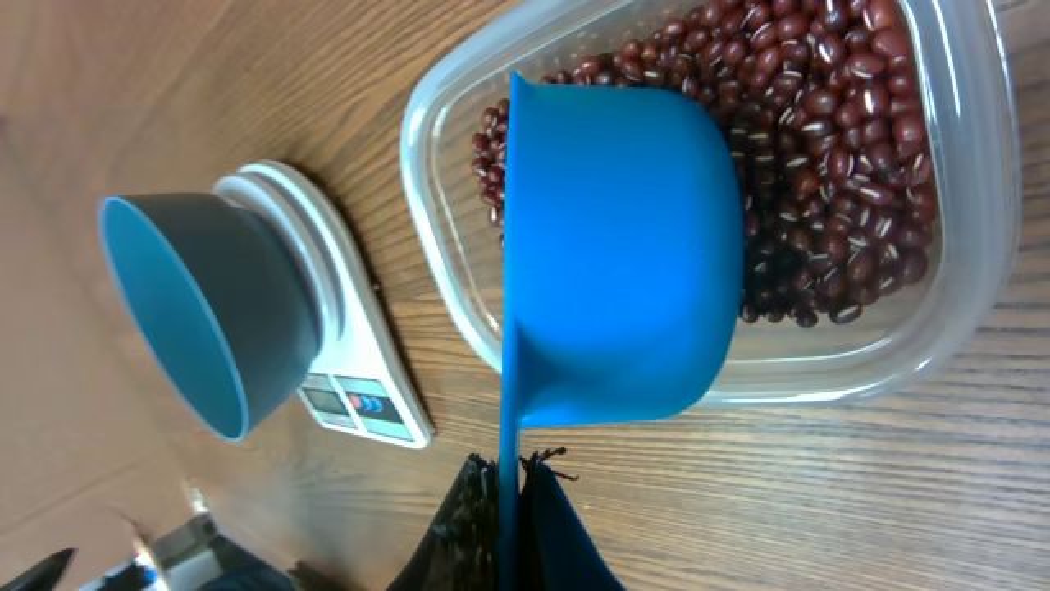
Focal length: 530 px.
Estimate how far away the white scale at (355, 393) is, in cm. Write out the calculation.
True size ~ 21.7 cm
Edge pixels: (260, 161), (378, 439)
Size in pixels = sqrt((378 - 260)**2 + (439 - 161)**2) = 302 px
Distance from the camera = focal length * true size / size in pixels = 530 * 21.7 / 302 = 38.1 cm
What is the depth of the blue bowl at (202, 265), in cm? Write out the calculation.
True size ~ 13.5 cm
Edge pixels: (161, 196), (277, 404)
Size in pixels = sqrt((277 - 161)**2 + (404 - 196)**2) = 238 px
Distance from the camera = focal length * true size / size in pixels = 530 * 13.5 / 238 = 30.1 cm
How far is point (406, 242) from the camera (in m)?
0.321
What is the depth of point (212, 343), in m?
0.402
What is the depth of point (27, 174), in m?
0.886
